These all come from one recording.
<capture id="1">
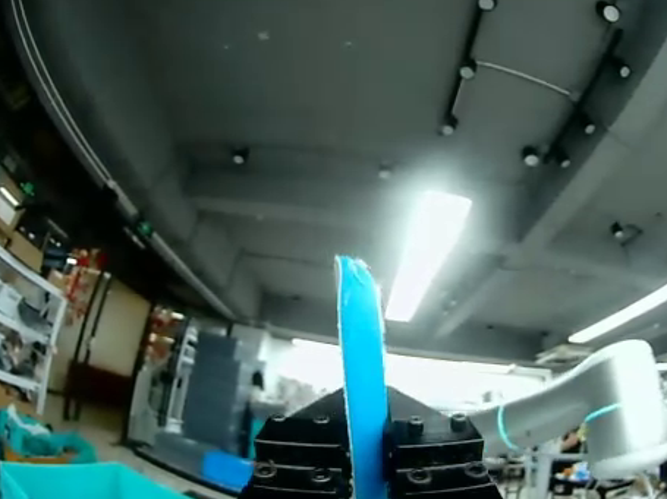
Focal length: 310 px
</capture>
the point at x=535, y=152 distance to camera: 6.5 feet.
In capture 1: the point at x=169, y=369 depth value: 13.3 feet.
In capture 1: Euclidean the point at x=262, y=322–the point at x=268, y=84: 12.3 feet.
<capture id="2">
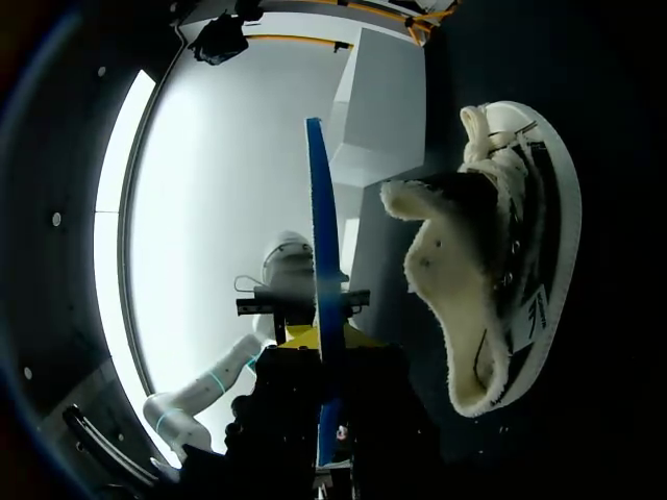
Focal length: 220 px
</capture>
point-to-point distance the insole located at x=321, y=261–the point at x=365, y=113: 1.0 feet.
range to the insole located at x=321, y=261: 0.3 feet.
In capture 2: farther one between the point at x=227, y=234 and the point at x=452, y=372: The point at x=227, y=234.
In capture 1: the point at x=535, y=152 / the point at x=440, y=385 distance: 12.4 feet.
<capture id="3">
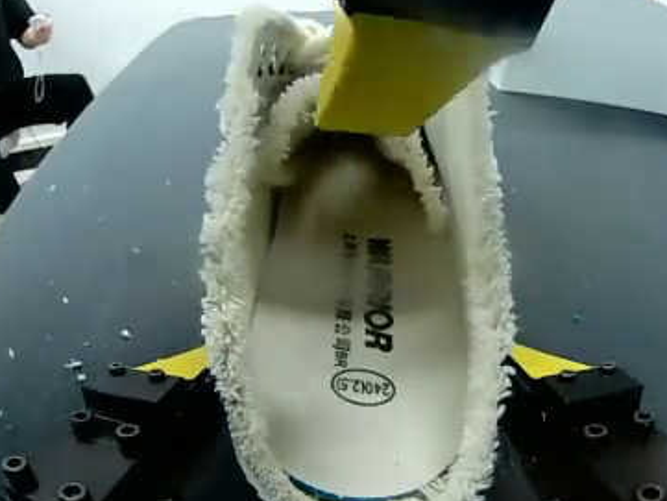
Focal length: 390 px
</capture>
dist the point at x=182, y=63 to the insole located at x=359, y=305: 1.2 feet.
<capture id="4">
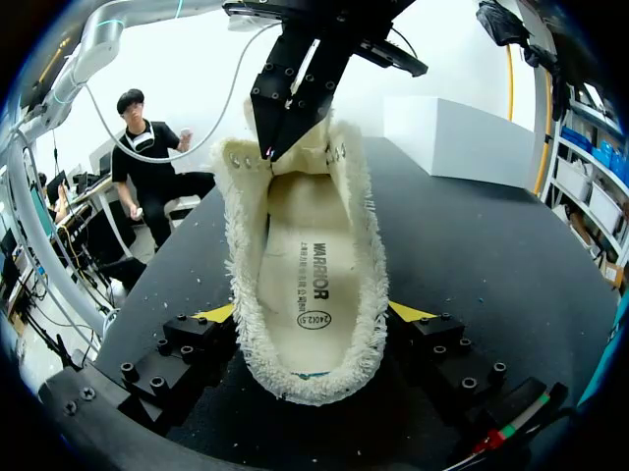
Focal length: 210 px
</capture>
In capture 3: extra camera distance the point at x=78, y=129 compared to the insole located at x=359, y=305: 0.5 feet.
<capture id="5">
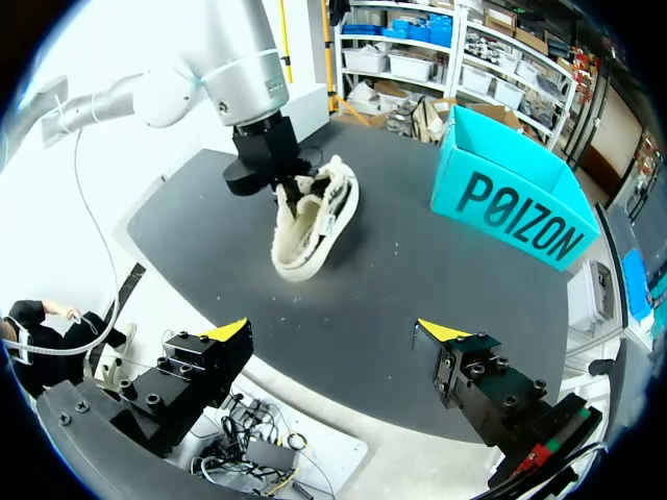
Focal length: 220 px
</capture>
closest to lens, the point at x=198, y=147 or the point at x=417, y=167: The point at x=417, y=167.
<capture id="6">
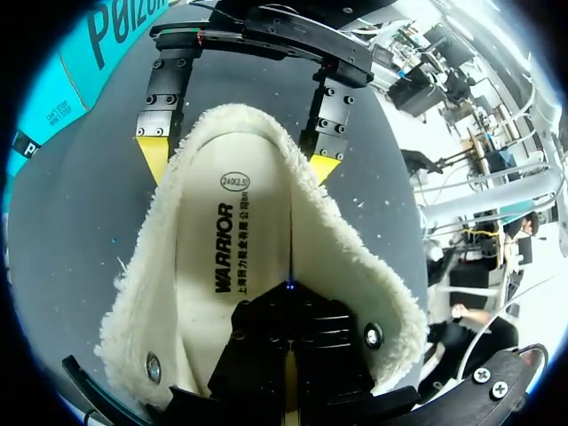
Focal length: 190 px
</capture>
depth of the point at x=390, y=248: 0.6 feet.
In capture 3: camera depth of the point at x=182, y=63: 1.2 feet.
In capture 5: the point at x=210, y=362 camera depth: 0.2 feet.
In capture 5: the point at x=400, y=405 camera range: 0.8 feet.
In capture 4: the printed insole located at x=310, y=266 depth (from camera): 0.4 feet.
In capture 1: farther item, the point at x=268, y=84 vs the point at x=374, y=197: The point at x=374, y=197.
